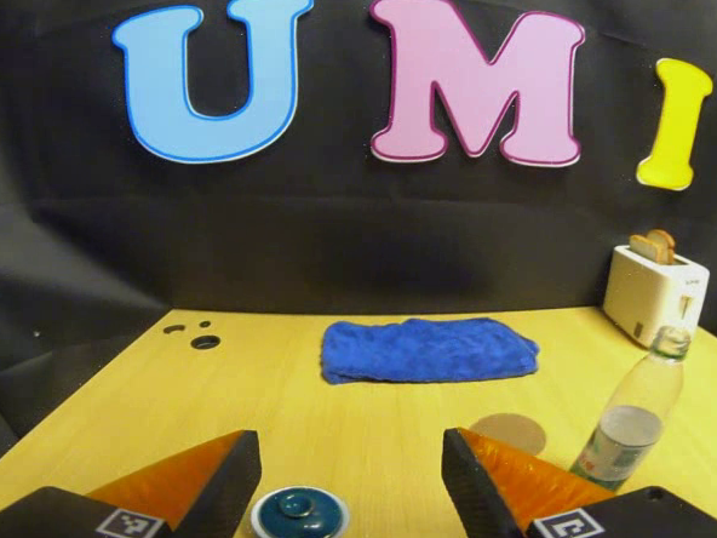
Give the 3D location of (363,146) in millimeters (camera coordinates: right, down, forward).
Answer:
(10, -217, 570)

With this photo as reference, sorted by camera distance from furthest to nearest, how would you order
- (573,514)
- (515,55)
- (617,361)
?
(617,361) > (515,55) > (573,514)

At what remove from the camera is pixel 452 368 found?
0.542 m

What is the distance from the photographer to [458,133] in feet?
1.835

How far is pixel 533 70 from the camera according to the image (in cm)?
50.0

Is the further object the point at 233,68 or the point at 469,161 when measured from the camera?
the point at 469,161

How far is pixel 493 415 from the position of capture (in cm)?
44.8

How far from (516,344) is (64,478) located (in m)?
0.679

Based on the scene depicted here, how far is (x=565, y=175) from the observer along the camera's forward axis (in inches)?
23.21

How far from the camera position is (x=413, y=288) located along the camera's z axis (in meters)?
0.704

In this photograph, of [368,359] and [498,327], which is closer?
[368,359]

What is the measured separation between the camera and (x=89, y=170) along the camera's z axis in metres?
0.556

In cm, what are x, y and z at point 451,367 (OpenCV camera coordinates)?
(13.9, 16.8, 54.5)

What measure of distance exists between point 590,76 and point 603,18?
152 millimetres

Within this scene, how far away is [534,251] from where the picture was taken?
66.4 centimetres

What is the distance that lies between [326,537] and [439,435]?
0.223m

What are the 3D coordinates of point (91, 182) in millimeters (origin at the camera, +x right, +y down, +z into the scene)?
(-494, -179, 568)

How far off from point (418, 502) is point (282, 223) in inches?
20.18

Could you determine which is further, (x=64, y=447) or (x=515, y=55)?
(x=515, y=55)

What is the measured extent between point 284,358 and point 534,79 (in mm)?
668

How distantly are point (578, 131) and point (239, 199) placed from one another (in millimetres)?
603

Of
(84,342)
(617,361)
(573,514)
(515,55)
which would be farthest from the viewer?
(84,342)

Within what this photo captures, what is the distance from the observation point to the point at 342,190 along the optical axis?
60.8 cm
